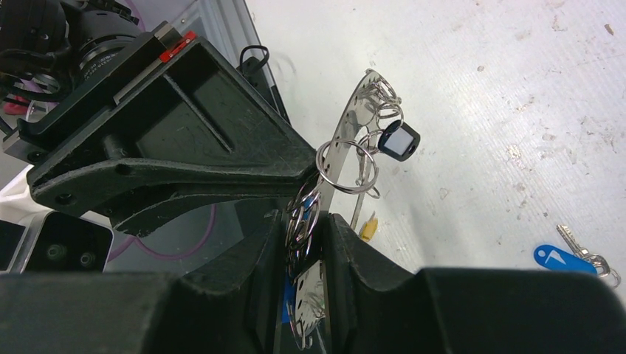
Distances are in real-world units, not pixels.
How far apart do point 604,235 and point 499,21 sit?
0.781ft

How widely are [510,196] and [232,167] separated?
0.309 metres

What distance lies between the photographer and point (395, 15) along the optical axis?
0.403 m

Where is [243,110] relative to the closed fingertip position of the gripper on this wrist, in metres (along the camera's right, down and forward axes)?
(-0.026, -0.046, -0.014)

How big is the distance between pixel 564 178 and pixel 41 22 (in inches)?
16.48

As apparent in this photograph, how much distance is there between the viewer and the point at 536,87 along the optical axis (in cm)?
32.4

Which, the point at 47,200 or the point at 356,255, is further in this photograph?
the point at 47,200

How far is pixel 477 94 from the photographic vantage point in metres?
0.349

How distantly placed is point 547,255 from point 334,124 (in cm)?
27.3

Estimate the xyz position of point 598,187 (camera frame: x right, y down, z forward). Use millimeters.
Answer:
(266, 10, 293)

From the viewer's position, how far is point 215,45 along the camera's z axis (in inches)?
21.59

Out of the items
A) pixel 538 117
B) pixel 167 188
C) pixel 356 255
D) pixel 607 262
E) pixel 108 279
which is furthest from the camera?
pixel 538 117

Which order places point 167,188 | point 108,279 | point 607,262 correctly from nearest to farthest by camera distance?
1. point 108,279
2. point 167,188
3. point 607,262

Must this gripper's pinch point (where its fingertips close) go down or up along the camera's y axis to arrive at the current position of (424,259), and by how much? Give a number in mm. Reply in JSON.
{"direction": "down", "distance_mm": 76}

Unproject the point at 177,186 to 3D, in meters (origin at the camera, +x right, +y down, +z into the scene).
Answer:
(-0.064, 0.005, 0.154)

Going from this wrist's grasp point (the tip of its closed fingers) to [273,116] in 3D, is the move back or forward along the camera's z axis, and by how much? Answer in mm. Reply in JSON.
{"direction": "back", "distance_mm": 21}

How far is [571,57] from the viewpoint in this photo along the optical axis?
31.2 cm

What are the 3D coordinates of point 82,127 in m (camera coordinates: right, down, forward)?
(-0.106, -0.023, 0.148)

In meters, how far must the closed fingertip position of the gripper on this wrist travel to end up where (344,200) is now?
0.262

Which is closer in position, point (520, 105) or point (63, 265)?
point (63, 265)

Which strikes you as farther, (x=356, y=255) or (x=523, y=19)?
(x=523, y=19)

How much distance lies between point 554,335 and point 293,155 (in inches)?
3.89

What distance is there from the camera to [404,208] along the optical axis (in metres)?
0.374

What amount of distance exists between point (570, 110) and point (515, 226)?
4.89 inches

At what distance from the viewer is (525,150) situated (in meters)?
0.323

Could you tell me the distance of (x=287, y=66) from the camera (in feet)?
1.556

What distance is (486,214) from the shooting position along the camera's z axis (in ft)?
1.096
